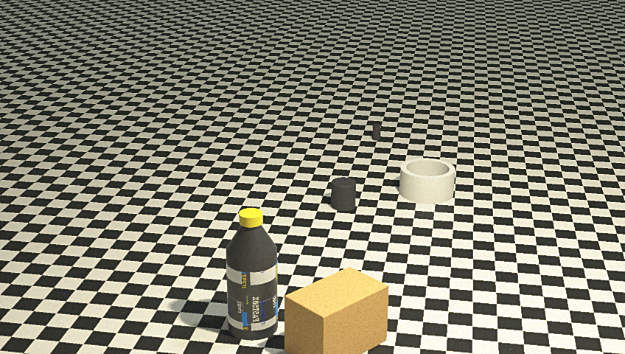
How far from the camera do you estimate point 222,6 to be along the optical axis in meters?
3.103

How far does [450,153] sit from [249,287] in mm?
775

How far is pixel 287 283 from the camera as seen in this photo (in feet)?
4.369

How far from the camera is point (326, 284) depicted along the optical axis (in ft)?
3.816

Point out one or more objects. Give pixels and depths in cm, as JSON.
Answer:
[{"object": "cylinder", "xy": [343, 194], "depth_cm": 155.4}, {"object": "box", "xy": [337, 315], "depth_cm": 110.6}]

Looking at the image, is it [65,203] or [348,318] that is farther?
[65,203]

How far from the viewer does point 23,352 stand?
1.162m

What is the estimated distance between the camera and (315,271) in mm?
1366

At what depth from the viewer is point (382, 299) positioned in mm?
1160

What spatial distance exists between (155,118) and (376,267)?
814mm

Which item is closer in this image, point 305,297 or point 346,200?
point 305,297

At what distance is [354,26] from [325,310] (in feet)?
6.088

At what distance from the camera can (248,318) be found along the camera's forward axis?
1.178m

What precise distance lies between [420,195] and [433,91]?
0.675 metres

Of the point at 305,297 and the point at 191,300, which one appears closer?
the point at 305,297

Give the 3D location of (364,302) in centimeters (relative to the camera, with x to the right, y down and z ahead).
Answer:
(6.4, 15.4, 113.6)

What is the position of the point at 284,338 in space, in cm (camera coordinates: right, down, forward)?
(-3.5, 20.3, 115.9)

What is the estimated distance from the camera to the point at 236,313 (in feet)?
3.881
